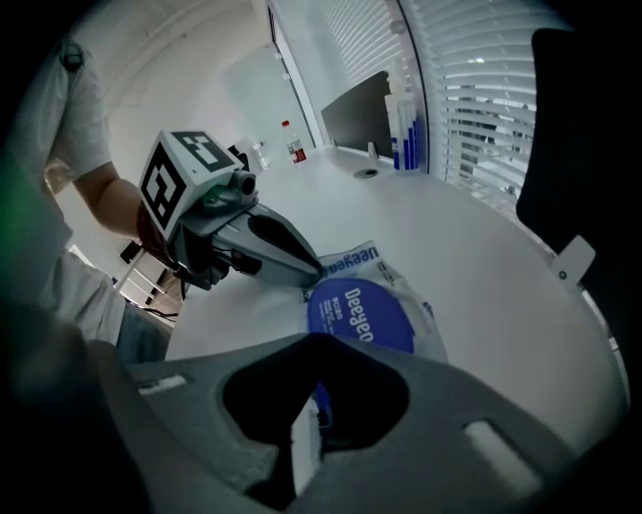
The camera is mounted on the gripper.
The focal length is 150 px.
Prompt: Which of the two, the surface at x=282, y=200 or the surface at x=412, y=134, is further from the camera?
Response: the surface at x=282, y=200

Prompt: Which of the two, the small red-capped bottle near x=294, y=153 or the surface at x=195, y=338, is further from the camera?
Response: the small red-capped bottle near x=294, y=153

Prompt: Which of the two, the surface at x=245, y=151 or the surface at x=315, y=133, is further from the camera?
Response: the surface at x=245, y=151

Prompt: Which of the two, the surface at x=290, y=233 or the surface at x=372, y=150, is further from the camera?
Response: the surface at x=372, y=150

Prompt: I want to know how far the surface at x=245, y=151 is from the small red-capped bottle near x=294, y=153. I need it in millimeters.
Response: about 1947 millimeters

